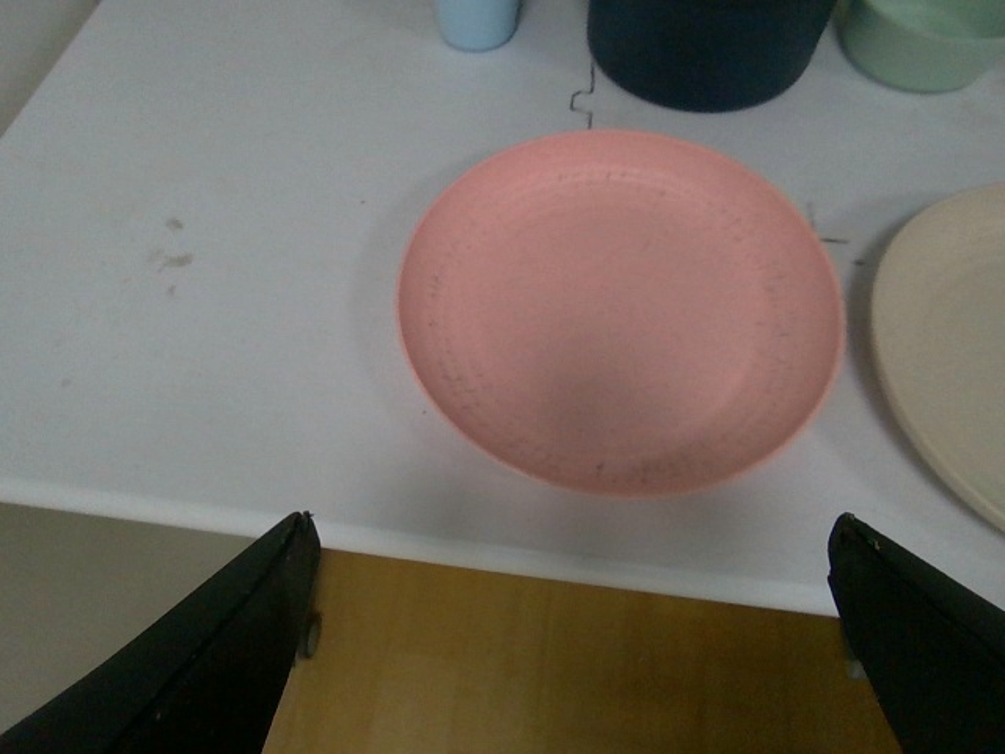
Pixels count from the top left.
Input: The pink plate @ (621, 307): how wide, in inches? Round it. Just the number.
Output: 9
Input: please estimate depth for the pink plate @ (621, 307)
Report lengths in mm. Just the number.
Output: 346
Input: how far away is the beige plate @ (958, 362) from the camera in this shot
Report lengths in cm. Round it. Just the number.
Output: 32
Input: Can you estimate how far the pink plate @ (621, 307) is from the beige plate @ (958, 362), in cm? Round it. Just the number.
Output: 17
